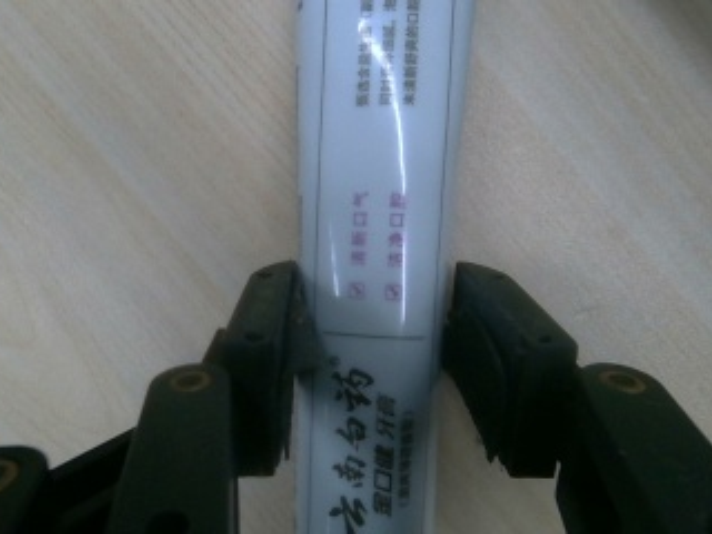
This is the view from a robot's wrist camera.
what depth is the point at (303, 308) at
Roughly is fine.
Answer: roughly 9 cm
Need the farther of the point at (341, 30) and the point at (196, 50) from the camera.
Answer: the point at (196, 50)
Find the distance between the point at (357, 343) and the camera. Roughly is fine.
Answer: roughly 8 cm
